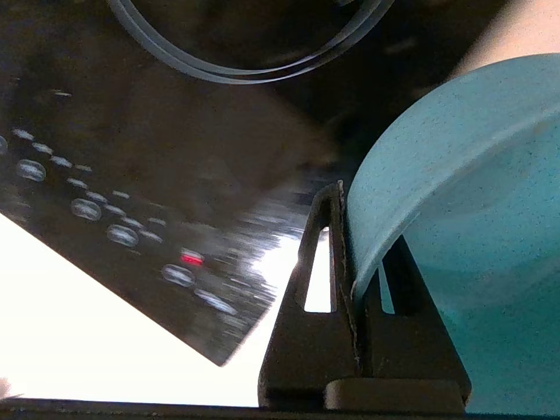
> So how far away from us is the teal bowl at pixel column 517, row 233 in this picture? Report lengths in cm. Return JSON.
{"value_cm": 14.3}
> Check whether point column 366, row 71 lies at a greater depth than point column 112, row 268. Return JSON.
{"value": false}
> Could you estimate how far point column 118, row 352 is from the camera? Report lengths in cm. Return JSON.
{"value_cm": 29.9}
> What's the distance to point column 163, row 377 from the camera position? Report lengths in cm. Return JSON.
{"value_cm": 29.8}
